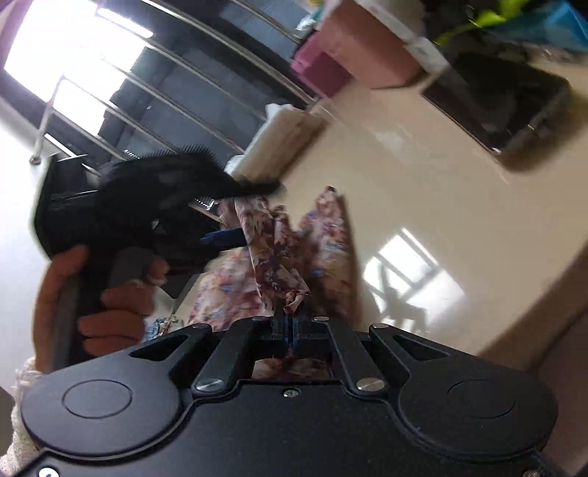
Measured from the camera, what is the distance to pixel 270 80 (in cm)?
74.6

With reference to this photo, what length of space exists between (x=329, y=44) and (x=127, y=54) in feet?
2.578

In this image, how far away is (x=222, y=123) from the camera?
0.797 m

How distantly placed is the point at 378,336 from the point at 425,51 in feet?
0.909

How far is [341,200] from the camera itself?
0.255 meters

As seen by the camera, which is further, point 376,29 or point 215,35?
point 215,35

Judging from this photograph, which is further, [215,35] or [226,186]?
[215,35]

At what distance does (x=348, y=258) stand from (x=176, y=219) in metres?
0.120

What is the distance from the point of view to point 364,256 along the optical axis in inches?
7.01

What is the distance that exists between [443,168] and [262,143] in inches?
15.97

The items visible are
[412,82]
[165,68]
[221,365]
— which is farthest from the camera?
[165,68]

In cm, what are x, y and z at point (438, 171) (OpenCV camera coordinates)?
(9.8, -4.5, 15.7)

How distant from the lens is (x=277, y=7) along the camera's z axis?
0.591 m

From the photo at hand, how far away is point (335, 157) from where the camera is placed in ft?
1.115

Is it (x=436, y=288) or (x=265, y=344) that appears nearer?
(x=265, y=344)

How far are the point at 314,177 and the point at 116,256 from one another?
272 millimetres

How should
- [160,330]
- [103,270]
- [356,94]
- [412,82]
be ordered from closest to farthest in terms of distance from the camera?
[103,270]
[412,82]
[356,94]
[160,330]

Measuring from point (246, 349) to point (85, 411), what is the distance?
4.8cm

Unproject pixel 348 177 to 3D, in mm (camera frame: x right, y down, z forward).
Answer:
(61, -63, 270)

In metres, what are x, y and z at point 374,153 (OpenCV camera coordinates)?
(0.084, -0.084, 0.250)

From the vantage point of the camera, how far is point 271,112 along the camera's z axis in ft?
1.752

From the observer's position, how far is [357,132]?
325 millimetres

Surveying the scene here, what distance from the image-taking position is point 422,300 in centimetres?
11.9
